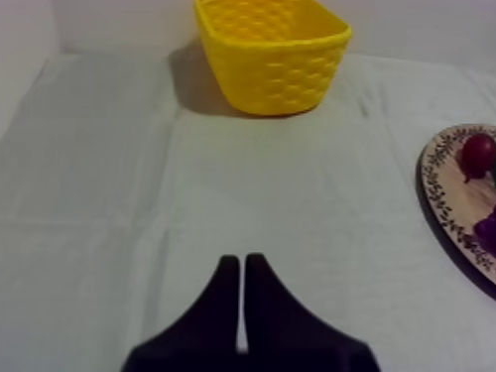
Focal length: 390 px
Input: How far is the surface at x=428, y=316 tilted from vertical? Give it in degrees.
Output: Approx. 90°.
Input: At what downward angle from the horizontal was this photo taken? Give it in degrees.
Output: Approx. 44°.
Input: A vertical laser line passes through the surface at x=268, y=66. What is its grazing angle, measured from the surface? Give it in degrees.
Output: Approx. 8°.
